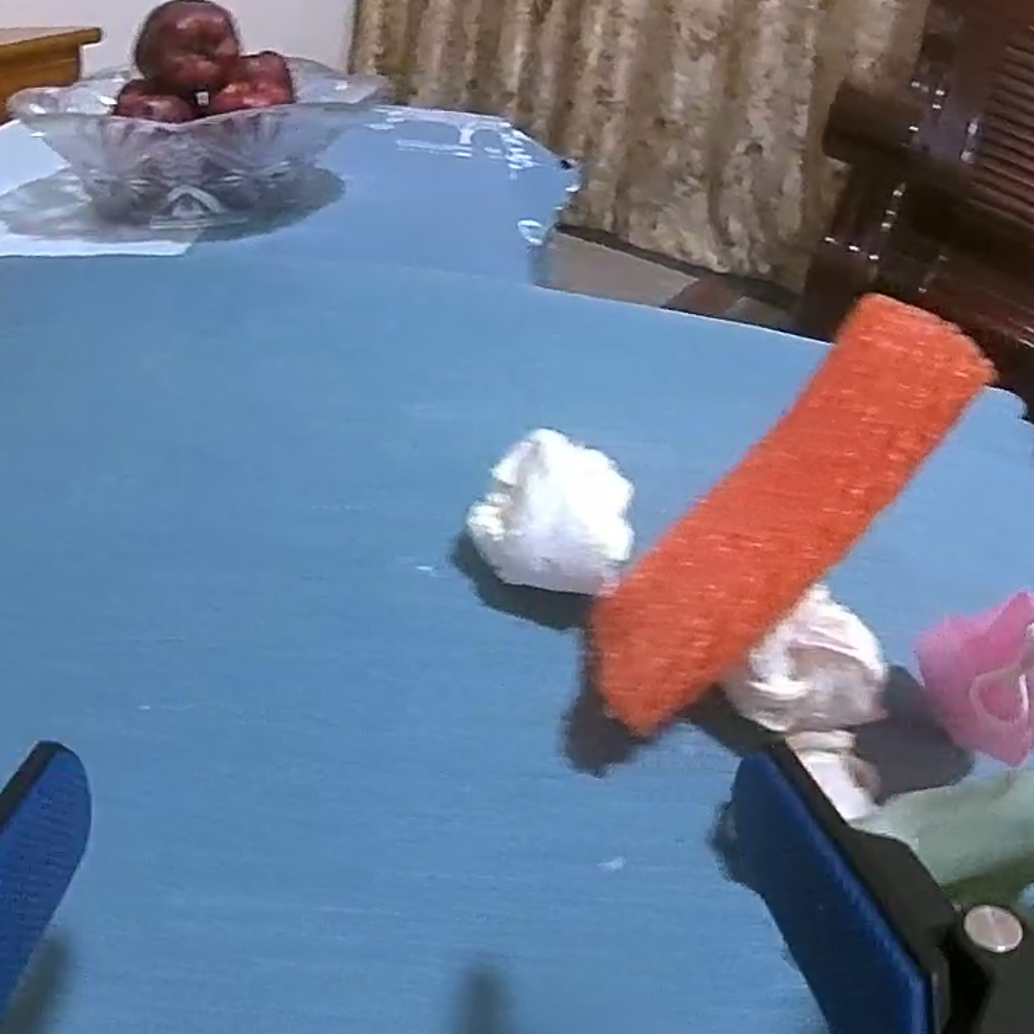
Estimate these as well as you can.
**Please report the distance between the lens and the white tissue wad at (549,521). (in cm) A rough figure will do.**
About 25 centimeters from the camera.

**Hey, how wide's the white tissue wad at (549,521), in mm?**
Looks like 50 millimeters.

